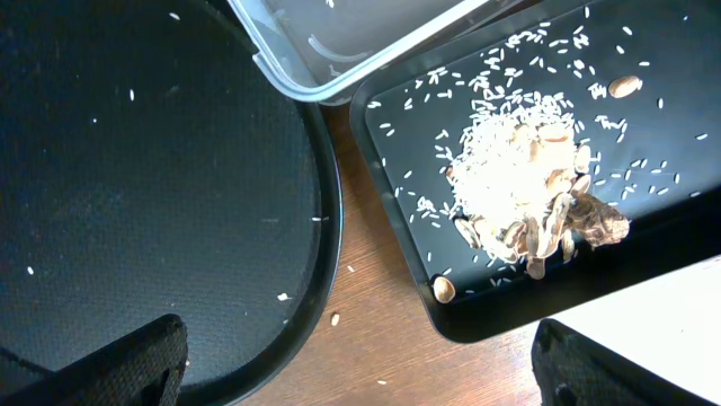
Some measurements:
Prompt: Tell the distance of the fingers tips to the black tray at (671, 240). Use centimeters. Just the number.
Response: 27.1

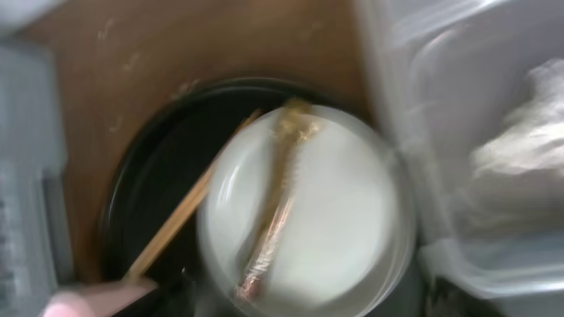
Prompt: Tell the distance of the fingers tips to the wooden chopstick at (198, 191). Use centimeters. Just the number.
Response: 25.9

